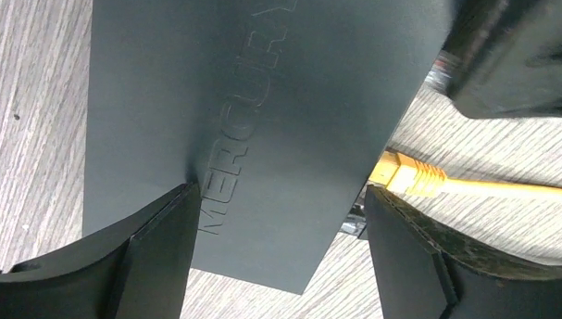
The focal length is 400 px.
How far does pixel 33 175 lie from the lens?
185mm

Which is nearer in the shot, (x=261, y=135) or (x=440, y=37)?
(x=440, y=37)

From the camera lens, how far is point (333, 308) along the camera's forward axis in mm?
231

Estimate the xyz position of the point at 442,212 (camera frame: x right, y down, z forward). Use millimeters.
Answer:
(74, 24, 183)

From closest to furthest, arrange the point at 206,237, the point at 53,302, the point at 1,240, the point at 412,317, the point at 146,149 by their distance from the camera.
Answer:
1. the point at 53,302
2. the point at 412,317
3. the point at 146,149
4. the point at 206,237
5. the point at 1,240

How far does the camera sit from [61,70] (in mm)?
152

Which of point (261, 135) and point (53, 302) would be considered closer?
point (53, 302)

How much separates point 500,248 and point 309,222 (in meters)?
0.106

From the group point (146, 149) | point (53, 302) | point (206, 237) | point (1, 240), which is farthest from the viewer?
point (1, 240)

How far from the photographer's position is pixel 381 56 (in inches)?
4.52

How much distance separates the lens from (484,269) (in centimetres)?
6.7

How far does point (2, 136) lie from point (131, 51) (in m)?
0.096

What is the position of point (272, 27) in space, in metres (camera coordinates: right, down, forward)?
(-0.002, -0.037, 0.112)

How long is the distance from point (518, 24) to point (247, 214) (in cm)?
10.8

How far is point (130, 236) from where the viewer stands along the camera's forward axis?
0.092 metres

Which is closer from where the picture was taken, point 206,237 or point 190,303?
point 206,237

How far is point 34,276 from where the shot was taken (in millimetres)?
62

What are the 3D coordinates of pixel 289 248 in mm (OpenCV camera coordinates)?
(4, 36, 165)

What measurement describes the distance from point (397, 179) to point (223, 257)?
0.257 feet

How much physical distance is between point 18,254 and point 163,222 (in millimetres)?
163

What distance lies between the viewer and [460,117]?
0.154 meters

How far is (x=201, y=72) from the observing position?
0.121 meters

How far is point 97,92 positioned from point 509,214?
0.586ft
